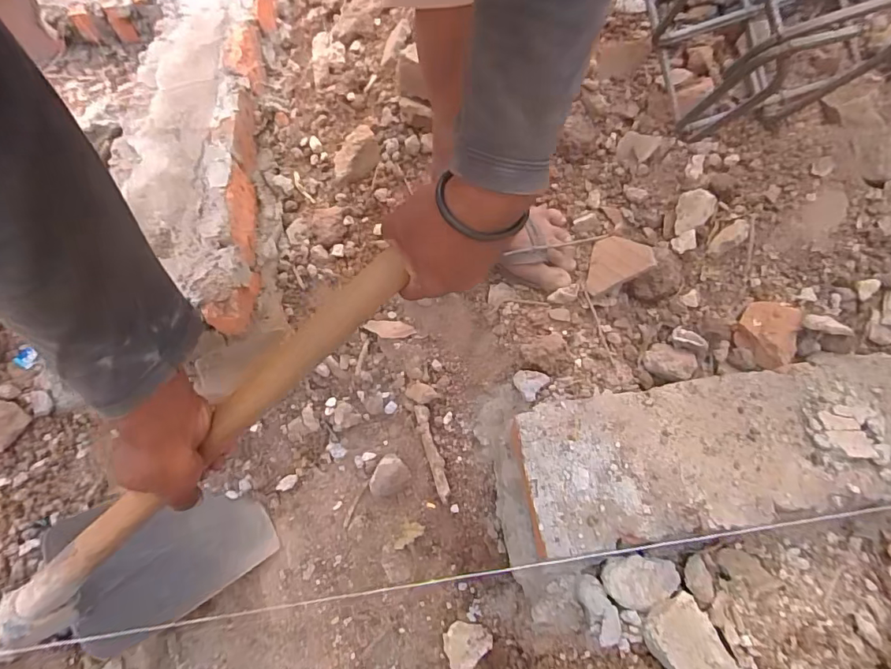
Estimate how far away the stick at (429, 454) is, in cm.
68.4
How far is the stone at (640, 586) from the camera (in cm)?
48.7
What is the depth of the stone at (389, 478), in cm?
68.7
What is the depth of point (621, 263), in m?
0.629
